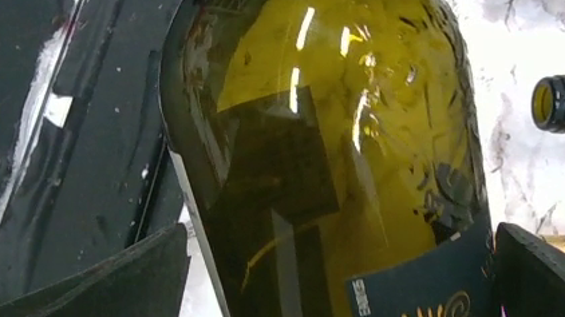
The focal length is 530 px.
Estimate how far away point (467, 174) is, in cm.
11.3
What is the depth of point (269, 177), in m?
0.100
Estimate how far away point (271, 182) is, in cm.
10.0
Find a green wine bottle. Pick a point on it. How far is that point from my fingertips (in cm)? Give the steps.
Where the fingertips would meet: at (338, 240), depth ≈ 14.9 cm
Green wine bottle: at (317, 96), depth ≈ 9.5 cm
Forward = object depth - fingertip depth = 9.5 - 14.9 = -5.4 cm
Right of the fingertips ≈ -0.2 cm
Down from the fingertips ≈ -3.3 cm
Total distance = sqrt(forward^2 + right^2 + down^2) = sqrt((-5.4)^2 + (-0.2)^2 + (-3.3)^2) = 6.3 cm
